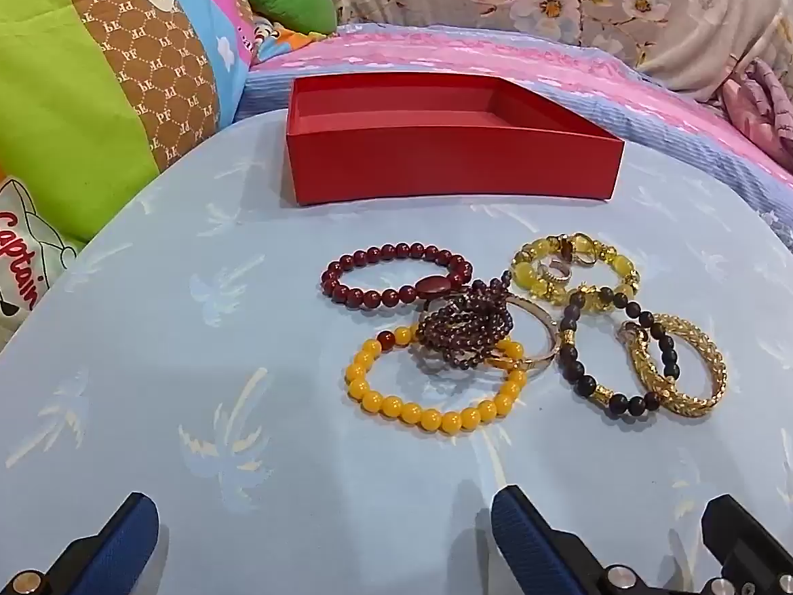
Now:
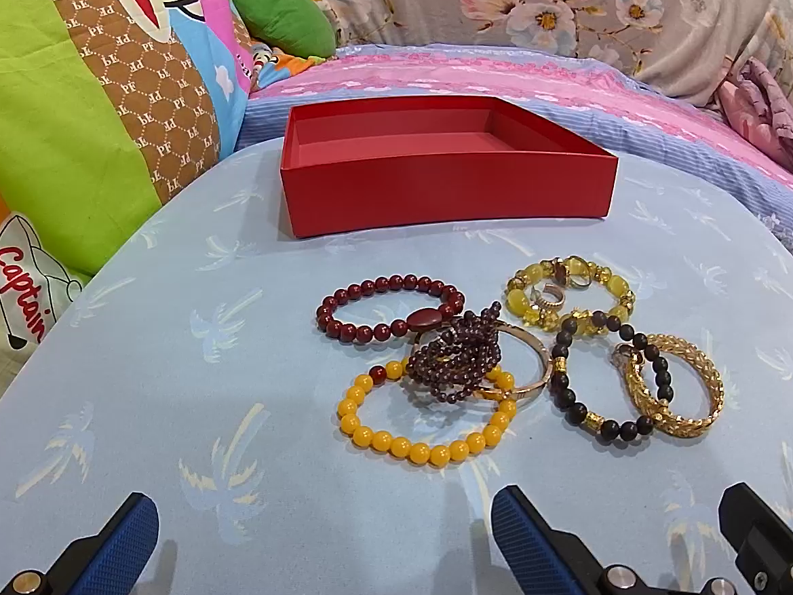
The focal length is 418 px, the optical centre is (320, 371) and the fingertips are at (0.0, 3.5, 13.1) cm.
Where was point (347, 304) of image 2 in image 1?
[352, 270]
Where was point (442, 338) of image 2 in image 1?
[454, 303]
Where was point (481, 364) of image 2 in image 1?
[493, 332]
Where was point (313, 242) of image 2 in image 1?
[316, 209]
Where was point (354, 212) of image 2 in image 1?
[359, 180]
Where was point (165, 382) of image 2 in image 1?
[164, 347]
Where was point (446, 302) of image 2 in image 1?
[454, 271]
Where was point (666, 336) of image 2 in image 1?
[670, 317]
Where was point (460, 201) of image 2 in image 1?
[466, 175]
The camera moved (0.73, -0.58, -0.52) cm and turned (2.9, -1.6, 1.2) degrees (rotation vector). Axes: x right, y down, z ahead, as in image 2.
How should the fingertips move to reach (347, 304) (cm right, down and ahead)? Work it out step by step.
In image 1: (352, 270)
Lens distortion: too large to triangulate
Depth ≈ 21.2 cm
Right of the camera = (x - centre x) · depth / focal length = (347 - 320) · 21.2 / 418 = 1.4 cm
Down from the camera = (y - centre y) · depth / focal length = (304 - 371) · 21.2 / 418 = -3.4 cm
Offset = (right, down, depth) - fingertips = (1.4, -3.4, 21.2) - (0.0, 3.5, 13.1) = (1.4, -6.9, 8.1) cm
Between the fingers? no
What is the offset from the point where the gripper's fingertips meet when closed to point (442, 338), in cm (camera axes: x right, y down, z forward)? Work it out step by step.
In image 1: (454, 303)
Lens distortion: small
Without the rotation = (454, 303) rotated by (-2.9, 1.6, -1.2) degrees = (465, 321)
Shift in x = 465 - 442 = 23 px
Pixels from centre = 465 - 320 = 145 px
Depth = (focal length · move right - pixels from centre · move ahead) / shift = (418 · 0.73 - 145 · (-0.52)) / 23 = (305.14 - (-75.4)) / 23 = 380.54 / 23 = 16.5 cm
Right of the camera ≈ 5.0 cm
Down from the camera ≈ -1.3 cm
Offset = (right, down, depth) - fingertips = (5.0, -1.3, 16.5) - (0.0, 3.5, 13.1) = (5.0, -4.8, 3.4) cm
Between the fingers? no
